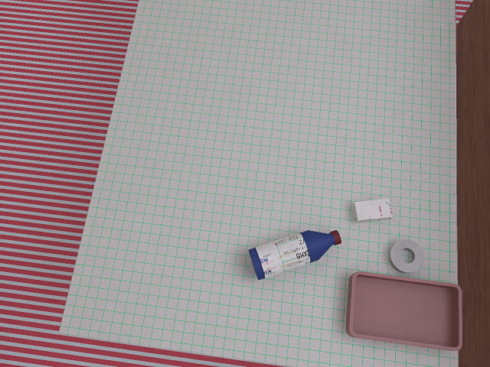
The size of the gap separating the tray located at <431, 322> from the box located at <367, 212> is 108 millimetres.
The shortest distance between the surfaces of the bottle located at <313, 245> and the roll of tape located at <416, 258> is 106 millimetres.
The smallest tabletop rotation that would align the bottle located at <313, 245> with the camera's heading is 76 deg.
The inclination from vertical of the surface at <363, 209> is 90 deg.
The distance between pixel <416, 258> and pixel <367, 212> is 136 millimetres.
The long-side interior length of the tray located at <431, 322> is 204 millimetres.
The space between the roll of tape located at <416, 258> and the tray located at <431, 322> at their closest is 13 millimetres.
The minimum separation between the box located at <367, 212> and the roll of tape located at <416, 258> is 50 millimetres.
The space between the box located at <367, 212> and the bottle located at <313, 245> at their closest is 53 millimetres.
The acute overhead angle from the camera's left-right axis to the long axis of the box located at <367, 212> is 6 deg.
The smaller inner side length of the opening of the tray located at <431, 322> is 115 millimetres.
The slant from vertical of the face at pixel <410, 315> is 90 deg.
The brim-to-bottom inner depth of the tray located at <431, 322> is 32 millimetres.
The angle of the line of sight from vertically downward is 18 deg.
